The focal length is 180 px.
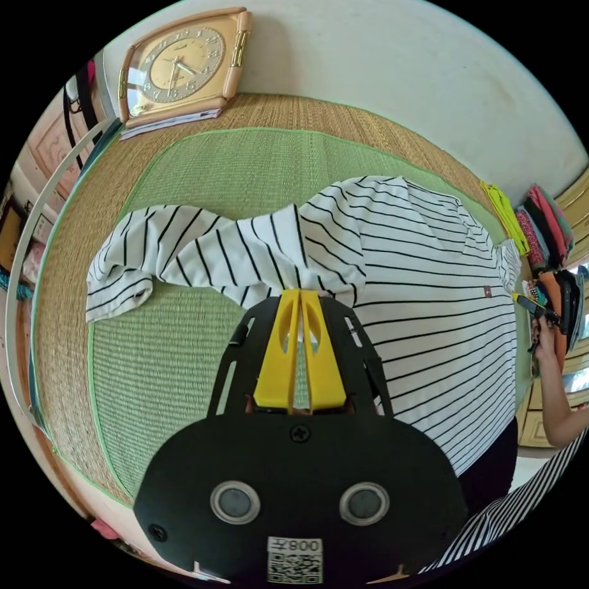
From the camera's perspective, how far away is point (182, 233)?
0.148 m

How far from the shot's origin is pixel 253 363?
74mm

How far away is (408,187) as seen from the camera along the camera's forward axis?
229 mm

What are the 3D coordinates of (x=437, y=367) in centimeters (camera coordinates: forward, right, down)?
(16.4, 17.4, 8.9)

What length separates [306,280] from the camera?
16.2 cm

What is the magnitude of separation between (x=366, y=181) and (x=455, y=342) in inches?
10.11

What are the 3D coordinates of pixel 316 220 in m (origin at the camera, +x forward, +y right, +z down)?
(0.186, 0.023, -0.081)

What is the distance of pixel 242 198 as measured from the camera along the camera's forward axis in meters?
0.189

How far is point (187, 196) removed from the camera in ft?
0.596

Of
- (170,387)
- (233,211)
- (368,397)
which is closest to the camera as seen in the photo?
(368,397)

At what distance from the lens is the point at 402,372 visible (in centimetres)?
15.7

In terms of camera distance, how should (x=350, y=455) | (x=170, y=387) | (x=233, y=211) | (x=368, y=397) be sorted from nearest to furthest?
(x=350, y=455) → (x=368, y=397) → (x=170, y=387) → (x=233, y=211)

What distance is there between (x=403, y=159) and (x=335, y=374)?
42.5cm

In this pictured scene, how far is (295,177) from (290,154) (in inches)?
2.10

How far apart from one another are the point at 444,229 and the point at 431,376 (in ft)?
0.780

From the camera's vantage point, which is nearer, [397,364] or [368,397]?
[368,397]

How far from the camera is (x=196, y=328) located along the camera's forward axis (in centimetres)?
15.0

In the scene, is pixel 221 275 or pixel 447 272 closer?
pixel 221 275

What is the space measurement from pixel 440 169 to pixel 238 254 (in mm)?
539

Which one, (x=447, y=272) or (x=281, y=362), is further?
(x=447, y=272)

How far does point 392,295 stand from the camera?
178 millimetres

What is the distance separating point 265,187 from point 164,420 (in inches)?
11.07

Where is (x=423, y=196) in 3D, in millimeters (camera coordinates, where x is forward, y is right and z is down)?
(236, 224, -174)
